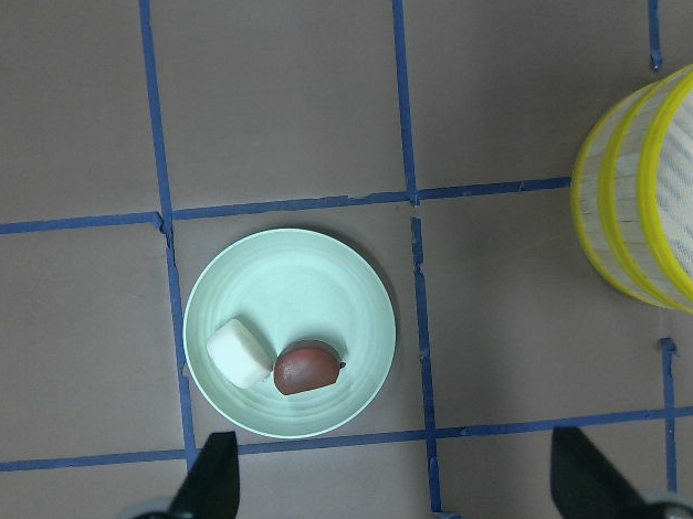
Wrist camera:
Compute the depth of the white bun near (240, 355) in camera coordinates. Use a full sentence.
The white bun near (240, 355) lies at roughly 48 cm from the camera.
If you stretched a string from the white bun near (240, 355) straight to point (465, 498), how long would it be? Use a full sentence.
As the crow flies, the white bun near (240, 355) to point (465, 498) is 27 cm.
What is the distance between the camera and point (161, 502)? Use a full sentence.
The picture puts point (161, 502) at a depth of 52 cm.
So how far away from us is the brown bun near (308, 368) in this picture? Use a full sentence.
Relative to the camera, the brown bun near (308, 368) sits at a depth of 47 cm.
Tell me the distance from the viewpoint to point (505, 40). Use a full sentence.
Relative to the camera, point (505, 40) sits at a depth of 49 cm.
What's the range from the camera to point (369, 69)? Use a full sentence.
The picture puts point (369, 69) at a depth of 50 cm.
